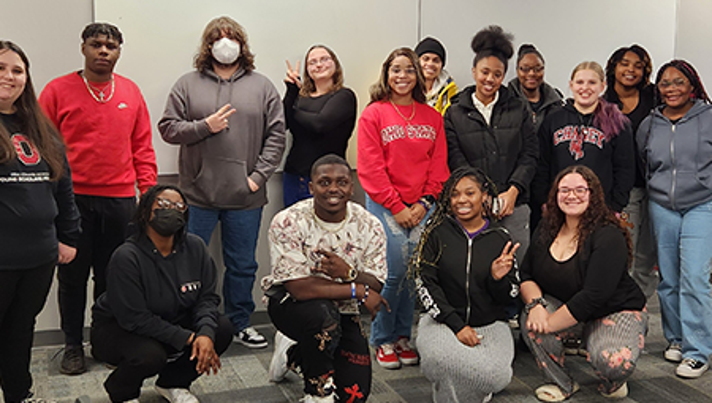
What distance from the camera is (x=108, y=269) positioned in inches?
119

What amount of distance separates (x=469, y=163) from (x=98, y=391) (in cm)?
203

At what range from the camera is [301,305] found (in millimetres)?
3083

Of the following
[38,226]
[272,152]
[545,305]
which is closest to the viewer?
[38,226]

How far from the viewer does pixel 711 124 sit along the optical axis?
361 cm

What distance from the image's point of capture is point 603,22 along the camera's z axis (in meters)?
4.95

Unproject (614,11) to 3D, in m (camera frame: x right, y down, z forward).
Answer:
(1.71, -1.26, 4.96)

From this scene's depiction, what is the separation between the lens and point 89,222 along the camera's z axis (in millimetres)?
3586

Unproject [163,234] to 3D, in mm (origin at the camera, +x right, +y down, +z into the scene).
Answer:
(-758, 131, 3024)

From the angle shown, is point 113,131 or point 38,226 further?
point 113,131

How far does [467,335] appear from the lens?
3.14 meters

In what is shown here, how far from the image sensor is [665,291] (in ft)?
12.4

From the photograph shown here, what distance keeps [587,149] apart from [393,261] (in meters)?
1.10

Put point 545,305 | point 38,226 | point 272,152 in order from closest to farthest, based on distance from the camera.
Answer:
point 38,226, point 545,305, point 272,152

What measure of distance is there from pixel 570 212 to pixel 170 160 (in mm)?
2194

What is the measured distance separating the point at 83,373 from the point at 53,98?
1.29 meters

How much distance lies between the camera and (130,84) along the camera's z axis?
3.74 meters

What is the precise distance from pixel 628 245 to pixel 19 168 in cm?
252

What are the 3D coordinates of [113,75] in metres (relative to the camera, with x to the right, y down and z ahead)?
(-1.18, -0.62, 3.70)

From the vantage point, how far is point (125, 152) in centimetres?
361

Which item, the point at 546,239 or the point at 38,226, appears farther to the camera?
the point at 546,239

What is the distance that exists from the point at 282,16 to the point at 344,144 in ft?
2.75

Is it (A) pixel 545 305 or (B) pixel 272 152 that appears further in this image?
(B) pixel 272 152
